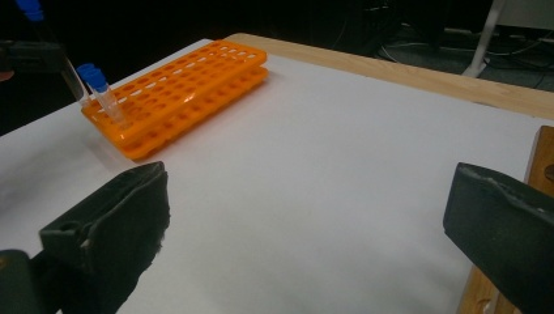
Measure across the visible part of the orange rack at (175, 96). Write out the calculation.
Real size ≈ 23.8 cm
Edges: (107, 136), (254, 49)
Size in pixels = √((254 − 107)² + (136 − 49)²) = 171 px
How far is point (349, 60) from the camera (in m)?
0.507
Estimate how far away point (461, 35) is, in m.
1.808
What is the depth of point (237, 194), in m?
0.290
